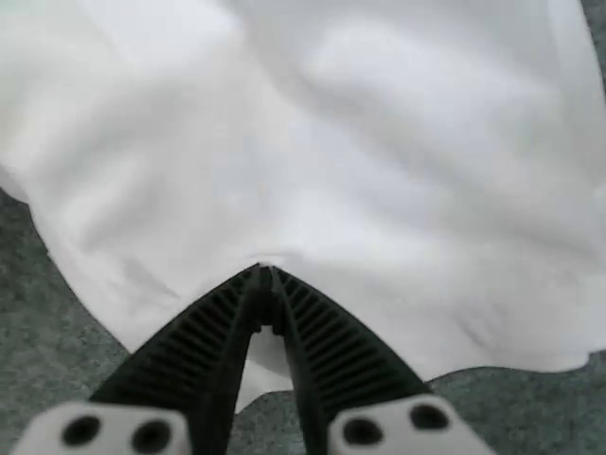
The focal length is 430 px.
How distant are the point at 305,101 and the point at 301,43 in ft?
0.055

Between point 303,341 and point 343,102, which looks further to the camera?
point 343,102

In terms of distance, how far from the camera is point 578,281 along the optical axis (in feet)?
0.499

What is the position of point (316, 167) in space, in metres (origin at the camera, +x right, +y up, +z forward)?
(0.006, 0.018, 0.140)

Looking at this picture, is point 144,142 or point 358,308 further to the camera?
point 358,308

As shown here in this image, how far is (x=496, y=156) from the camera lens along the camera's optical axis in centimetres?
13.5

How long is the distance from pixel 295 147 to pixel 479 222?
0.066 m

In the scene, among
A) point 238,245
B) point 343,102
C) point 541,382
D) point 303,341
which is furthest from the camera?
point 541,382

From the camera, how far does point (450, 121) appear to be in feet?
0.428

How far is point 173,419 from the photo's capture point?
2.91 inches

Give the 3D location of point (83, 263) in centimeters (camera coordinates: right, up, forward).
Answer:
(-7.4, -1.5, 15.0)

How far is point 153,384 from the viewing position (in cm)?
8.6

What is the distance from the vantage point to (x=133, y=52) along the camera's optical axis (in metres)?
0.124

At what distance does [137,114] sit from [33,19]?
0.119 feet

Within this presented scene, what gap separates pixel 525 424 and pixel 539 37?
0.156m

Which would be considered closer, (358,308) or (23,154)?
(23,154)

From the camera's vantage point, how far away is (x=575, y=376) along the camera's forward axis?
0.569ft

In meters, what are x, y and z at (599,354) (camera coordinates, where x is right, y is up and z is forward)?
(0.118, -0.052, 0.168)

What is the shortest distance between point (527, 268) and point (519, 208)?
0.079 ft

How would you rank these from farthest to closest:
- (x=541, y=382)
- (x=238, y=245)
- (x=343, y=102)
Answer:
(x=541, y=382) > (x=238, y=245) > (x=343, y=102)

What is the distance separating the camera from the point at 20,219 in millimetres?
149

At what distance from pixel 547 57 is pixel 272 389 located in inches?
5.87

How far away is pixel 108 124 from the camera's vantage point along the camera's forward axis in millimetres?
132
